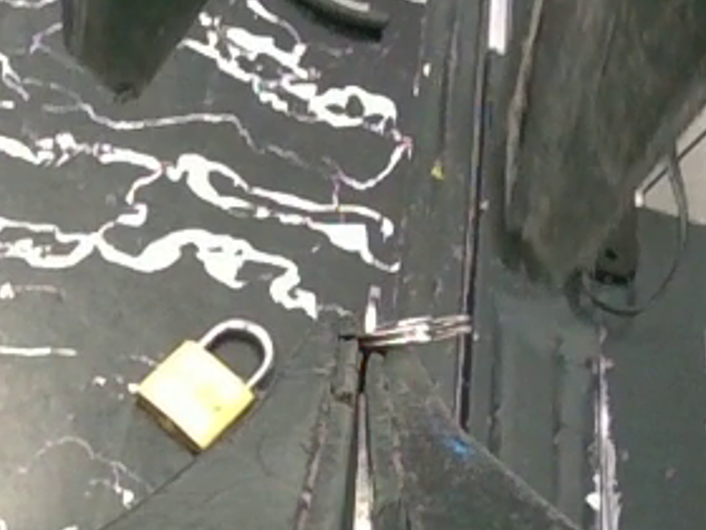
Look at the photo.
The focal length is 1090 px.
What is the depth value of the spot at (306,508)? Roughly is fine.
Around 9 centimeters
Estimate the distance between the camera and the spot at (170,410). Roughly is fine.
Around 43 centimeters
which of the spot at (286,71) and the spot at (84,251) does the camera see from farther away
The spot at (286,71)
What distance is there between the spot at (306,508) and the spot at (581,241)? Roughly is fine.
Around 4 centimeters
